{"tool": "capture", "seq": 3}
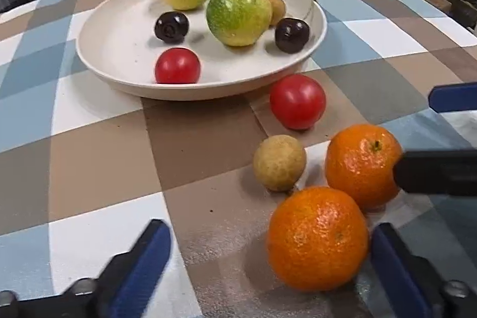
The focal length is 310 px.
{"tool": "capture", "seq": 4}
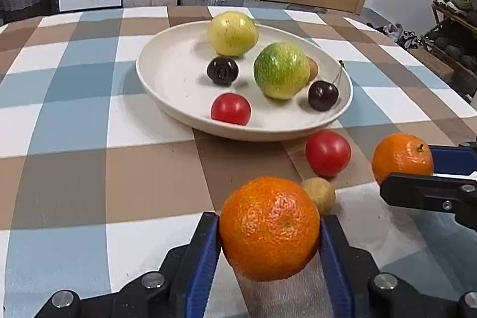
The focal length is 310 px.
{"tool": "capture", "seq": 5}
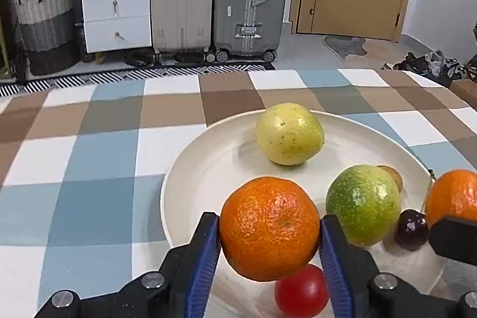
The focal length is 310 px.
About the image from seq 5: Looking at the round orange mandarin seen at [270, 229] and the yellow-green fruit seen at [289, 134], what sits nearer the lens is the round orange mandarin.
